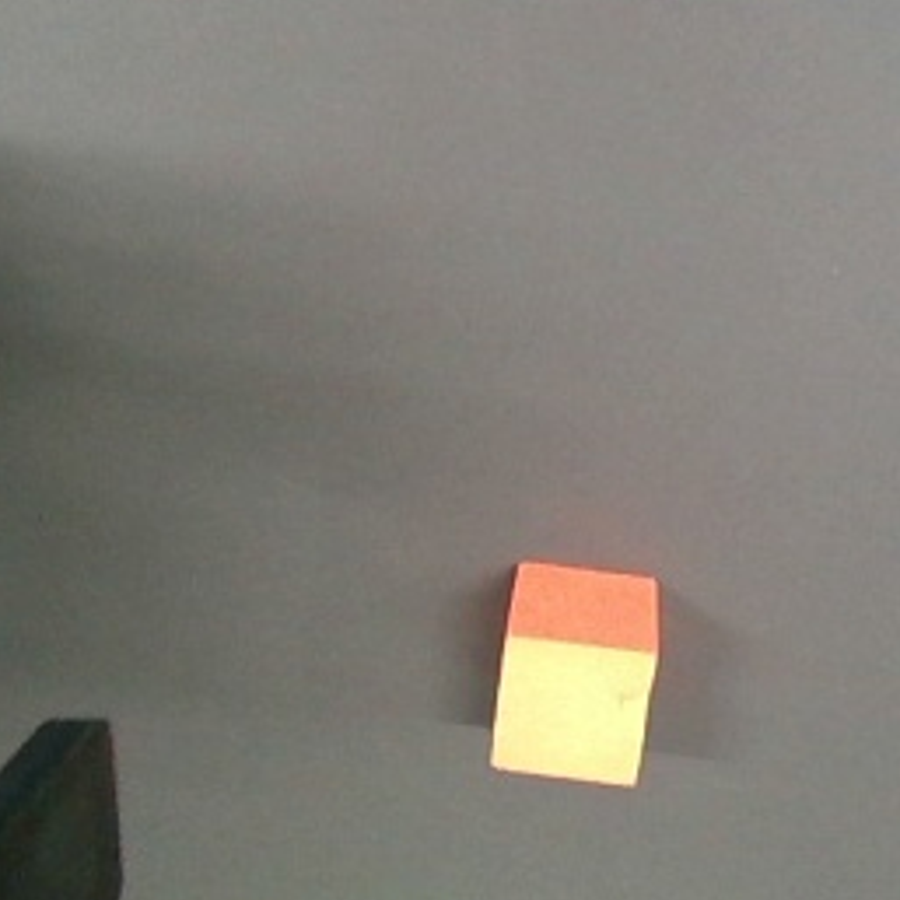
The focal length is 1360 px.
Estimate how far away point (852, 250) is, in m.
0.540
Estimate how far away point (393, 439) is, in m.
0.571
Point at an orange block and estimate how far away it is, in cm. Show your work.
Position in the image: (586, 625)
Edges: (564, 779), (592, 570)
Span in the image = sqrt((592 - 564)**2 + (779 - 570)**2) = 211 px
Physical span ~ 8.4 cm
Depth = focal length * physical span / span in the image = 1360 * 8.4 / 211 = 54.1 cm
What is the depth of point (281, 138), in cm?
53.6
